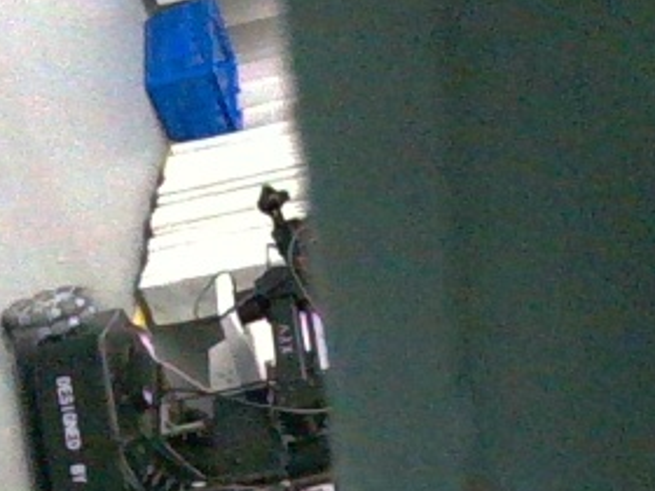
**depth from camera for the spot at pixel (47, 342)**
Roughly 1.396 metres from the viewpoint.

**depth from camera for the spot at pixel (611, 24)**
Roughly 0.054 metres from the viewpoint.

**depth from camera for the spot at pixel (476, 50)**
Roughly 0.058 metres from the viewpoint.

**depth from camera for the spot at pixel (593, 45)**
Roughly 0.055 metres from the viewpoint.

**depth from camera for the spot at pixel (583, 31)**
Roughly 0.055 metres from the viewpoint.

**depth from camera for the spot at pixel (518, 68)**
Roughly 0.057 metres from the viewpoint.

